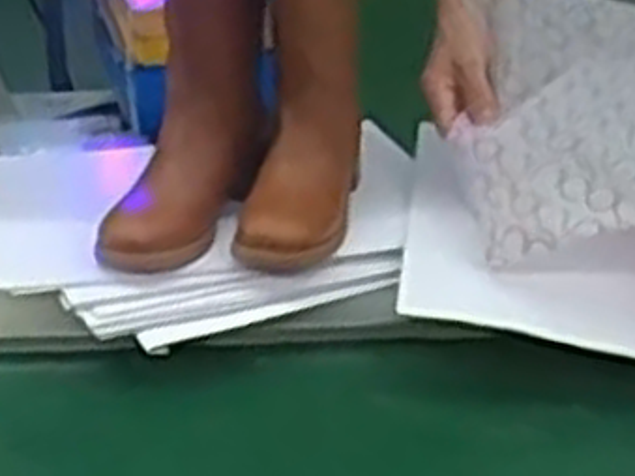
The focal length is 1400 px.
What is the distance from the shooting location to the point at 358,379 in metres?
1.230

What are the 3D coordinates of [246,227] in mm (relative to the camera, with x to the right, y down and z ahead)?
(-66, -10, 1295)

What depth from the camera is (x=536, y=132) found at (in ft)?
4.298

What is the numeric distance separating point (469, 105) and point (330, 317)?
0.907ft

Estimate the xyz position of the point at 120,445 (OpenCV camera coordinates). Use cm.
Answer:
(-16.6, 17.5, 118.1)

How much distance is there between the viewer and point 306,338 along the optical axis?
1.259m

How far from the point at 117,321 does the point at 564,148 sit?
43.5 centimetres

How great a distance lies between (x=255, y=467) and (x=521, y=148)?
0.386 m

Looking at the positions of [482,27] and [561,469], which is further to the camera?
[482,27]

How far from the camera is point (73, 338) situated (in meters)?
1.240

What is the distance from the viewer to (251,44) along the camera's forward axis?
4.445ft

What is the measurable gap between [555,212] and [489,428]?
0.673 feet

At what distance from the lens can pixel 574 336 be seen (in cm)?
125.7

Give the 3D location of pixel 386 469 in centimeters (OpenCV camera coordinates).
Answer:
(5.8, 19.5, 119.5)

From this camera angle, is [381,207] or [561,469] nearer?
[561,469]

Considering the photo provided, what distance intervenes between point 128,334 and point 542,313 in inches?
14.63

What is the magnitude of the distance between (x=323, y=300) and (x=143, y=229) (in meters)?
0.177

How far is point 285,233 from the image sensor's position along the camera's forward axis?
128.9 centimetres

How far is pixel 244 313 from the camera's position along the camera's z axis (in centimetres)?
127.0

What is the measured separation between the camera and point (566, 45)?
142.8 cm
